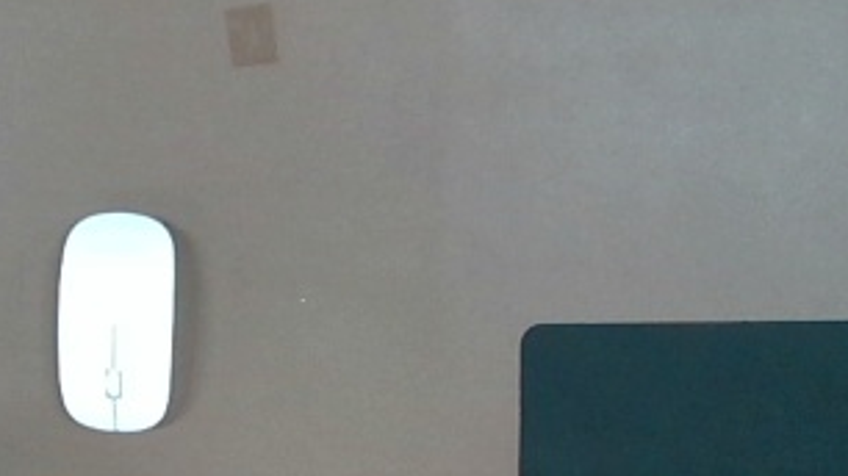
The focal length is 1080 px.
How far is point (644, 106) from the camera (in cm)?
54.4
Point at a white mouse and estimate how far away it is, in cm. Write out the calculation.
Position in the image: (115, 297)
Endpoints: (116, 214), (116, 430)
Apparent span = 430 − 214 = 216 px
Physical span ≈ 11.1 cm
Distance from the camera = focal length × physical span / apparent span = 1080 × 11.1 / 216 = 55.5 cm
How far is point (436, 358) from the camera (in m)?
0.562
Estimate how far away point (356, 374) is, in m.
0.563
